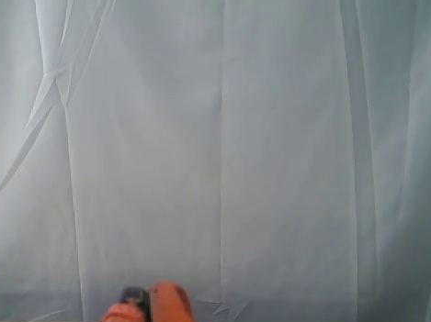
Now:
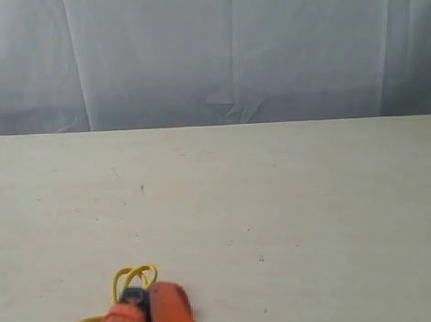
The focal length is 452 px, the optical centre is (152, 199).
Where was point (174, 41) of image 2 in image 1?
[168, 246]
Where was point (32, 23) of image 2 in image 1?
[42, 220]
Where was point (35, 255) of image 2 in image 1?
out of view
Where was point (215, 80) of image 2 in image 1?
[204, 281]
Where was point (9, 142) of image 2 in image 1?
out of view
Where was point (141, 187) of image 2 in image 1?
out of view
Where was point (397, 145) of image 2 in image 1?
out of view
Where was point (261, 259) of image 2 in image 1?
out of view
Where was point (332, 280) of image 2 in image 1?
out of view
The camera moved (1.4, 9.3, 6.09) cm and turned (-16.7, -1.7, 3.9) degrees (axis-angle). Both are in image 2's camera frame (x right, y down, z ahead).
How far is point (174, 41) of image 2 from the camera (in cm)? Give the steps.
Same point in image 1: (168, 246)
Lens distortion: small
With the camera's turn undone = (168, 246) rotated by (16.7, 1.7, -3.9) degrees = (180, 111)
Parallax in y = 111 - 41 = 70 px
Pixels from centre = 111 - 199 = -88 px
Depth = (focal length · move down - pixels from centre · move ahead) / parallax = (452 · 9.3 - (-88) · 6.09) / 70 = (4203.6 - (-535.92)) / 70 = 4739.52 / 70 = 67.7 cm
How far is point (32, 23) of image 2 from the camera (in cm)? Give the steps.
Same point in image 1: (42, 220)
Lens distortion: small
With the camera's turn undone = (42, 220) rotated by (16.7, 1.7, -3.9) degrees = (51, 94)
Parallax in y = 94 - 23 = 71 px
Pixels from centre = 94 - 199 = -105 px
Depth = (focal length · move down - pixels from centre · move ahead) / parallax = (452 · 9.3 - (-105) · 6.09) / 71 = (4203.6 - (-639.45)) / 71 = 4843.05 / 71 = 68.2 cm
